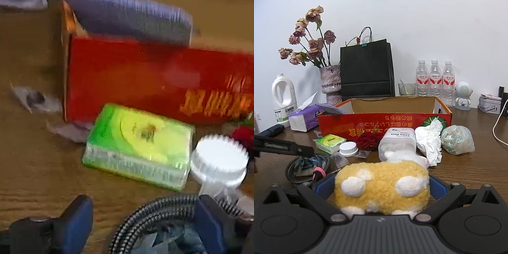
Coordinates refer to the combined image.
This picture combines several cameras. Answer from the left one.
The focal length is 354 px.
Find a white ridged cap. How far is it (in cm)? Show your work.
Position in the image: (219, 159)
Edge pixels: (190, 155), (247, 164)
Apparent size = sqrt((247 - 190)^2 + (164 - 155)^2) = 58 px
True size: about 3.9 cm
Depth = focal length * true size / apparent size = 354 * 3.9 / 58 = 23.8 cm
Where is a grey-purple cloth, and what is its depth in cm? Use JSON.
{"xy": [123, 13], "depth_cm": 22.0}
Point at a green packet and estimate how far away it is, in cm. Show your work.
Position in the image: (142, 145)
Edge pixels: (89, 131), (190, 159)
Apparent size = sqrt((190 - 89)^2 + (159 - 131)^2) = 105 px
True size: about 6.6 cm
Depth = focal length * true size / apparent size = 354 * 6.6 / 105 = 22.3 cm
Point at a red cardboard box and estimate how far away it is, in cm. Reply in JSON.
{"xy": [193, 79], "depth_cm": 25.1}
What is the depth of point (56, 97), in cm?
28.7
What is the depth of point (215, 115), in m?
0.278
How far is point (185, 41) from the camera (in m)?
0.230
